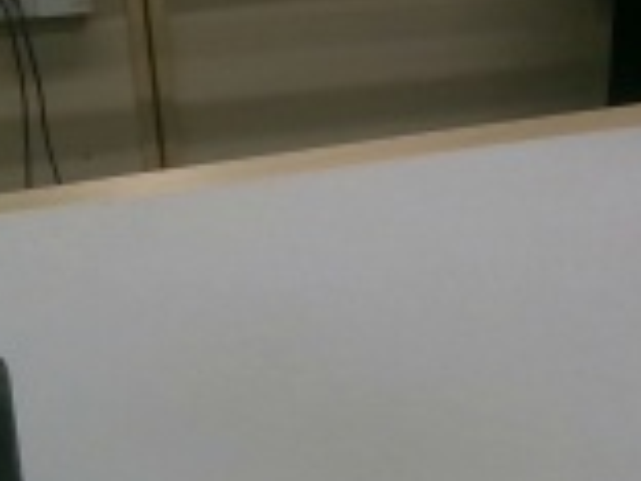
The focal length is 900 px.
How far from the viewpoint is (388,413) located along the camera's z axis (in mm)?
275

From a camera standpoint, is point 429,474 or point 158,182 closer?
point 429,474

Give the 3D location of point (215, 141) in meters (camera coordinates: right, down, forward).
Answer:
(-0.190, -0.175, 1.663)

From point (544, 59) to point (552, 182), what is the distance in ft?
5.03

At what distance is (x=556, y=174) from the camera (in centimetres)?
46.8

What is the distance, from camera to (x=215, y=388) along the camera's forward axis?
0.947 feet

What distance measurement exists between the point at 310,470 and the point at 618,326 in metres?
0.14

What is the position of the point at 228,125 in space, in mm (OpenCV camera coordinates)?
(-167, -204, 1660)

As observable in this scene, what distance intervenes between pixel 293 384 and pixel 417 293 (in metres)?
0.08

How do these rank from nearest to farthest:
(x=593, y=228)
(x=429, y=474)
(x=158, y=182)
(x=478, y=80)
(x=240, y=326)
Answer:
(x=429, y=474)
(x=240, y=326)
(x=593, y=228)
(x=158, y=182)
(x=478, y=80)

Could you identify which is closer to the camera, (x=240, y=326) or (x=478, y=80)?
(x=240, y=326)

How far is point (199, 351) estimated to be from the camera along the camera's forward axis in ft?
1.02

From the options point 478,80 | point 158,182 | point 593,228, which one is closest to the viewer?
point 593,228

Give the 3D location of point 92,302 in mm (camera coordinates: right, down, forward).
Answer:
(-88, 24, 345)

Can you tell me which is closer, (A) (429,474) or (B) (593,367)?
(A) (429,474)

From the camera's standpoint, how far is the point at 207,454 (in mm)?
257

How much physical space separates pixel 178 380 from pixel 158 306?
0.05 meters

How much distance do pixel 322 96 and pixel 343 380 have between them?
4.791 ft

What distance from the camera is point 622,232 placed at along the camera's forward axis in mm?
398

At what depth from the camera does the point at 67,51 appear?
1486mm

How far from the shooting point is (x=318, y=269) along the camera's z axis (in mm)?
367

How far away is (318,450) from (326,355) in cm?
5.3

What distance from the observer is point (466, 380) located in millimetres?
290
